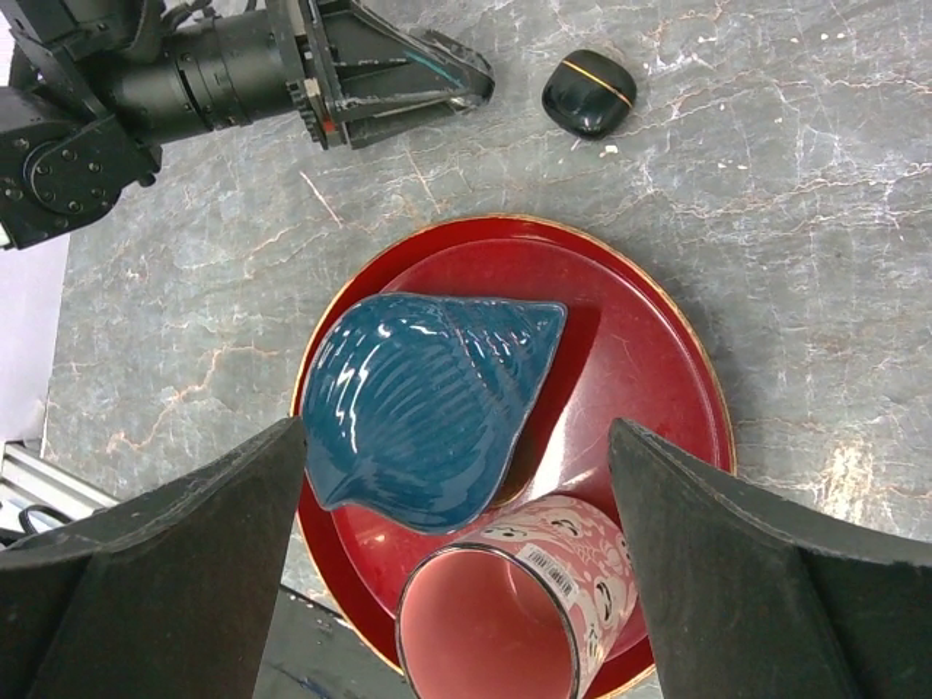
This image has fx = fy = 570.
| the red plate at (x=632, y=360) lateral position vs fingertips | right by 0.10 m |
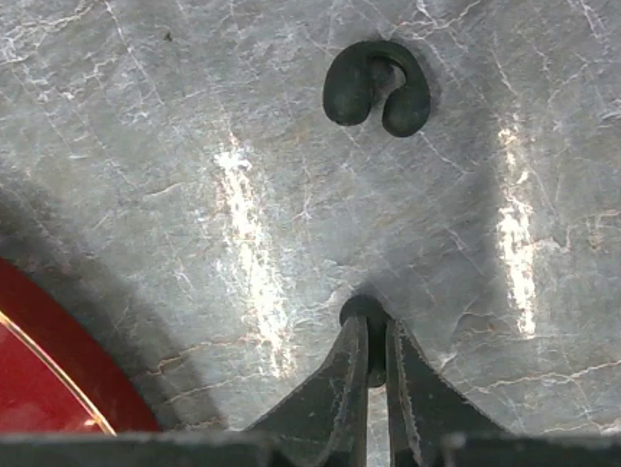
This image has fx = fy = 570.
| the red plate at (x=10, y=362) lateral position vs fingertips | left by 0.12 m |
